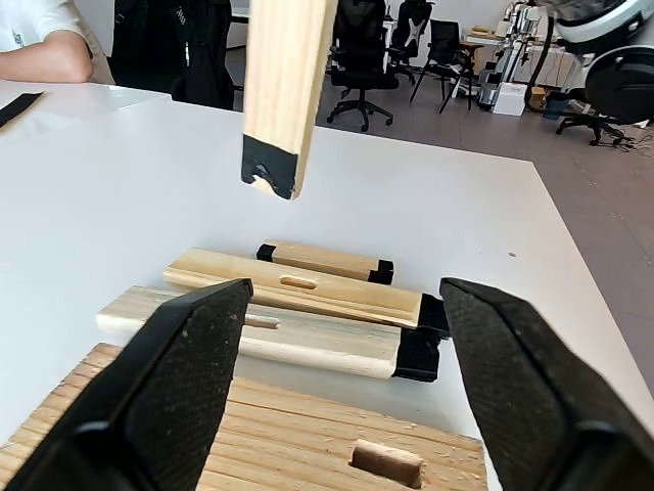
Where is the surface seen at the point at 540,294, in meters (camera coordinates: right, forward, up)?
(0.192, 0.296, -0.027)

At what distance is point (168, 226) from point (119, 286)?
91mm

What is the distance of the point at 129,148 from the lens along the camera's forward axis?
465 mm

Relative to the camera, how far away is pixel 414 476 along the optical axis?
158mm

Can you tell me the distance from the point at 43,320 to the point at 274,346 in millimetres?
180

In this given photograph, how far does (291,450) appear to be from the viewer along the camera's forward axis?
157 mm

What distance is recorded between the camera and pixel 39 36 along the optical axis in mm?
687

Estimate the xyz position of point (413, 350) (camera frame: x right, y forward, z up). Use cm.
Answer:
(5.2, 21.6, -5.9)

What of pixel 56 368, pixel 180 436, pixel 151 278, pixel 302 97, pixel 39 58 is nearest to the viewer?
pixel 180 436

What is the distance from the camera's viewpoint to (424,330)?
231 mm

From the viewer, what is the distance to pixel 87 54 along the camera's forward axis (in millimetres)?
714

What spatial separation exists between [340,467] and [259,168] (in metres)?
0.147

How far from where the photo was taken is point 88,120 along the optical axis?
0.538 meters

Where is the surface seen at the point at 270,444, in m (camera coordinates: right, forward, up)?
(-0.035, 0.159, -0.091)

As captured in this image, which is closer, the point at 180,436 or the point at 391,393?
the point at 180,436

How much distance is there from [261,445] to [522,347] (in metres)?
0.145

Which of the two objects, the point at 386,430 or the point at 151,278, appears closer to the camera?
the point at 386,430

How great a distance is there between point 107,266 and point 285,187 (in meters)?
0.236

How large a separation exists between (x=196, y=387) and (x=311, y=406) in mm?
122

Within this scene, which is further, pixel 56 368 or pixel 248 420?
pixel 56 368

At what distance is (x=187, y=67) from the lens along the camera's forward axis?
108.7 cm

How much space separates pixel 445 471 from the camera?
0.156 metres

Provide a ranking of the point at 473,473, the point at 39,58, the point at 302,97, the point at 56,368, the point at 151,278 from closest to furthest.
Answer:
the point at 302,97
the point at 473,473
the point at 56,368
the point at 151,278
the point at 39,58
